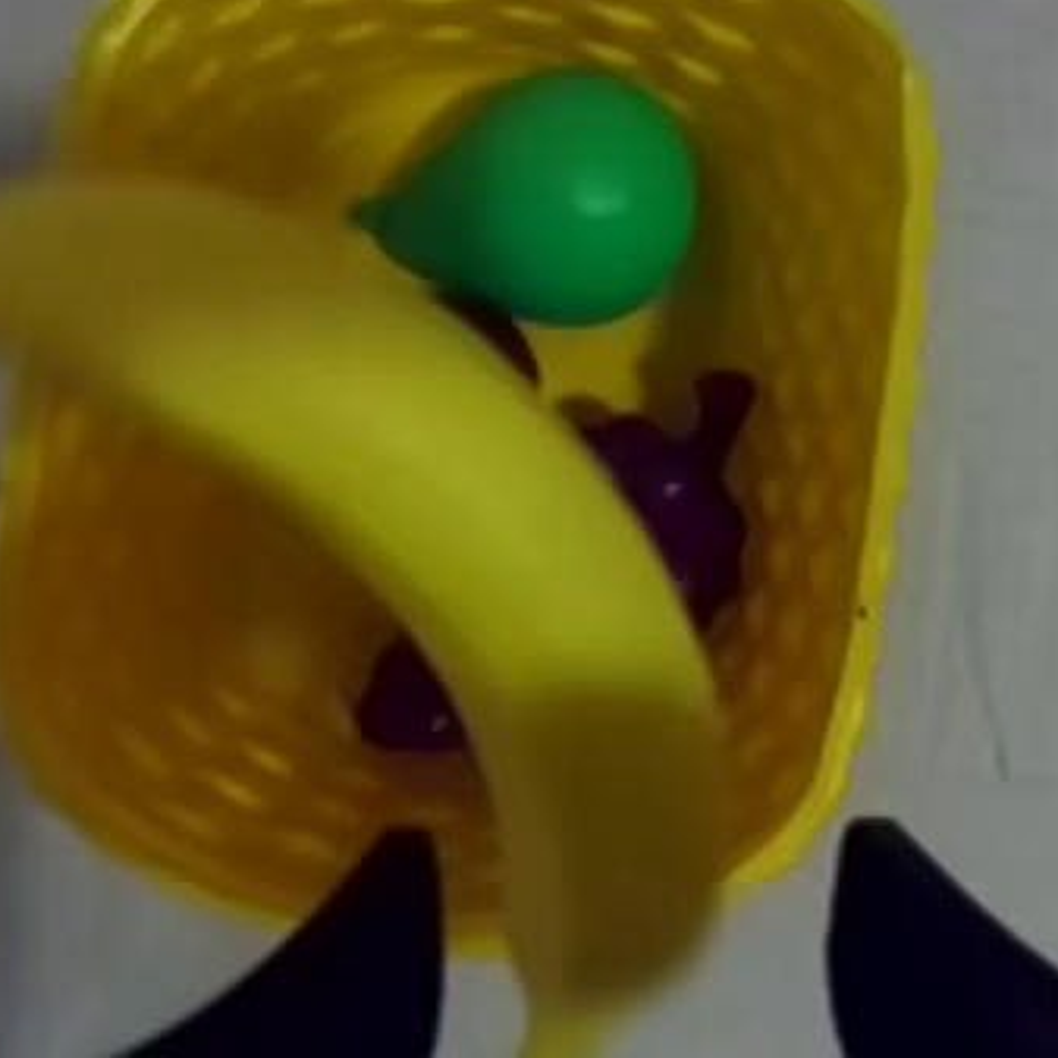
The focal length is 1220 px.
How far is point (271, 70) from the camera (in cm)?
27.8
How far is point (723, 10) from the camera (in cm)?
26.4
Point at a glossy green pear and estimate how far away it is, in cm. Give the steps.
Pixel: (535, 221)
Edge pixels: (459, 293), (667, 111)
Apparent span = √((667 − 459)² + (293 − 111)²) = 276 px
True span ≈ 6.9 cm
Depth = focal length × true span / apparent span = 1220 × 6.9 / 276 = 30.5 cm
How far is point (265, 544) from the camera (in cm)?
30.2
